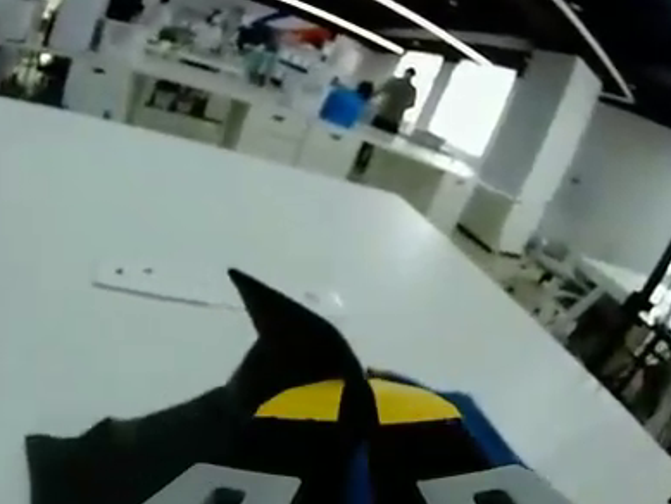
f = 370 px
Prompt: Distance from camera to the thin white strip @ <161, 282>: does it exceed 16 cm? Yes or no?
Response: yes

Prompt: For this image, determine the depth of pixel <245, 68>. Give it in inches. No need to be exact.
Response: It's about 181 in away.

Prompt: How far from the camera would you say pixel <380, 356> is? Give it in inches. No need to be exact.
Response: Estimated at 16 in.

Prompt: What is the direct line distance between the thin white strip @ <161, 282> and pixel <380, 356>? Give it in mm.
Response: About 251 mm, straight-line.

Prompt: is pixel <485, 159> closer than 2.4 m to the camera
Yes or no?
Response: no

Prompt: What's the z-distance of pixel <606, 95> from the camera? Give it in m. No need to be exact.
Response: Approximately 3.45 m.

